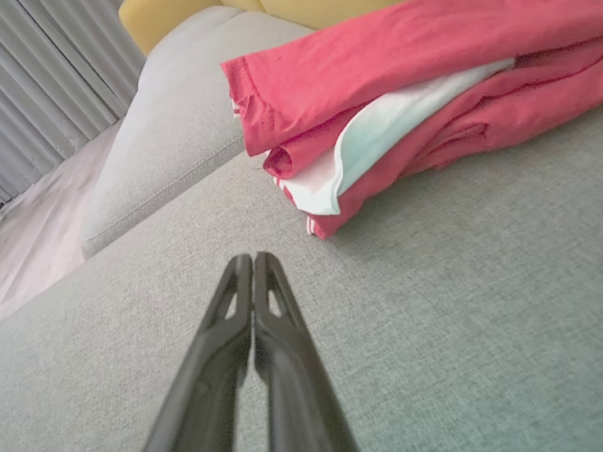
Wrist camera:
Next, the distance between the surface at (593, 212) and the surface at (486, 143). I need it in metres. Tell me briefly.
Just about 0.06 metres.
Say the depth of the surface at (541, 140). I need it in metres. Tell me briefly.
0.22 metres, roughly.
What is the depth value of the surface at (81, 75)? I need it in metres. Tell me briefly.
Looks like 3.16 metres.
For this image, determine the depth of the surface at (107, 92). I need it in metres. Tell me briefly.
Its depth is about 3.27 metres.
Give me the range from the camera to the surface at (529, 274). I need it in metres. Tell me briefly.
The depth is 0.17 metres.
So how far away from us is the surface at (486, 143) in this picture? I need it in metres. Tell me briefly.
The depth is 0.21 metres.
